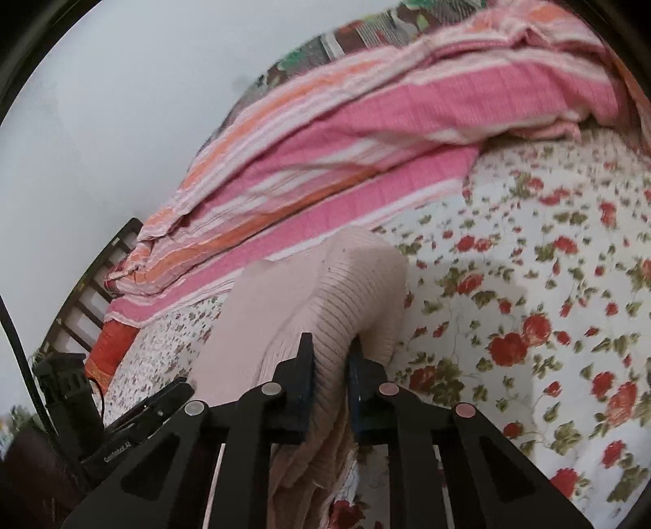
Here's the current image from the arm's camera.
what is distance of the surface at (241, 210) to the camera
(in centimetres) Estimated at 38.5 cm.
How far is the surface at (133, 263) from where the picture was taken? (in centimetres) I'd estimate 67.5 cm.
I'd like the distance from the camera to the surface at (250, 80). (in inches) Its depth is about 17.3 in.
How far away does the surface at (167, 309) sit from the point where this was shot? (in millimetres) Maybe 546 mm.
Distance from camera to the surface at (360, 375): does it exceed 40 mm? Yep.
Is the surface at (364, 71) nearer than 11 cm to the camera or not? Nope.
